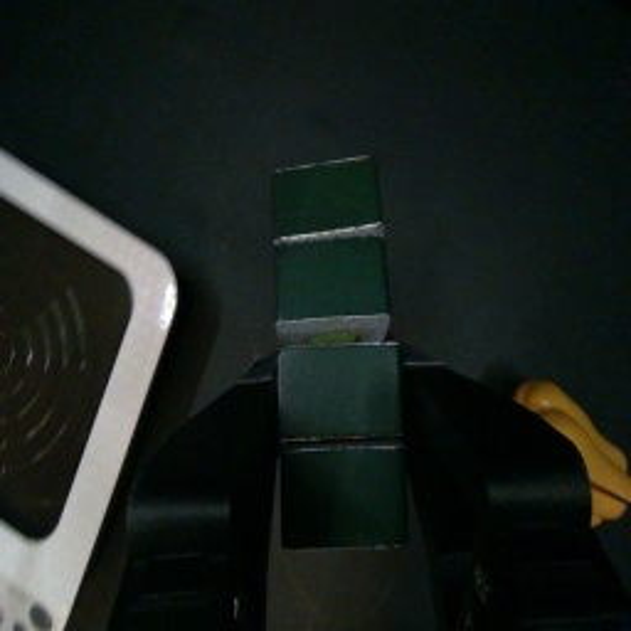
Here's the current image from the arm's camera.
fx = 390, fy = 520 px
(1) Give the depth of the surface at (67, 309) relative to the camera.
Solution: around 0.183 m
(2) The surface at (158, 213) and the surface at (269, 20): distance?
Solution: around 0.107 m
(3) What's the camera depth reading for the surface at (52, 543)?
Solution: around 0.176 m
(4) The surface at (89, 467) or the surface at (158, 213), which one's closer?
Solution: the surface at (89, 467)
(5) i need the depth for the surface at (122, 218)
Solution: around 0.222 m
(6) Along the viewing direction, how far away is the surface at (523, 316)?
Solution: around 0.210 m
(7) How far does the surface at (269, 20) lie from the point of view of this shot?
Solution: around 0.227 m
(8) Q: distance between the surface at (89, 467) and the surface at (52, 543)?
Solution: around 0.031 m
